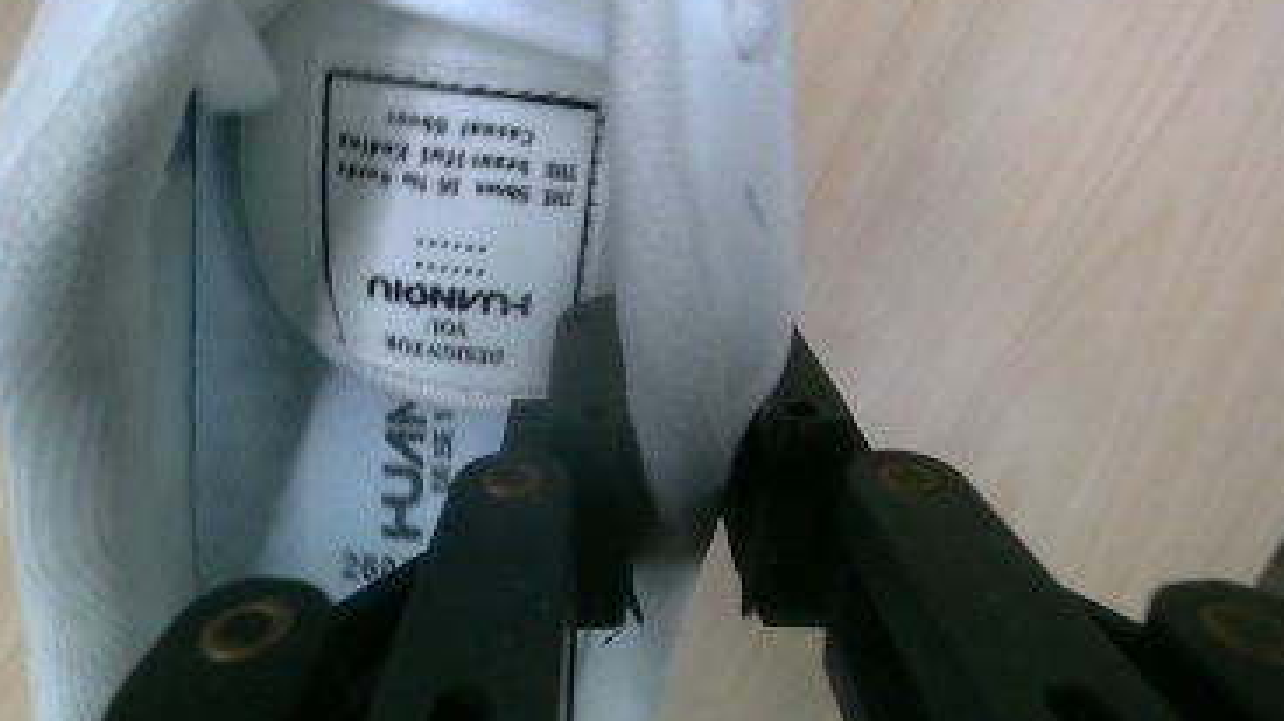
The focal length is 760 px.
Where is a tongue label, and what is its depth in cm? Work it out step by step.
Position in the image: (456, 197)
Endpoints: (429, 397), (468, 85)
Span in pixels = √((468 − 429)² + (397 − 85)²) = 314 px
Actual span ≈ 5.4 cm
Depth = focal length × actual span ÷ span in pixels = 760 × 5.4 ÷ 314 = 13.1 cm
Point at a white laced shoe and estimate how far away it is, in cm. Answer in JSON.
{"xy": [390, 117], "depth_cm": 11.8}
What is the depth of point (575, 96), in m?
0.12
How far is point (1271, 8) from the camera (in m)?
0.17
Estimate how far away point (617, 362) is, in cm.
9.1
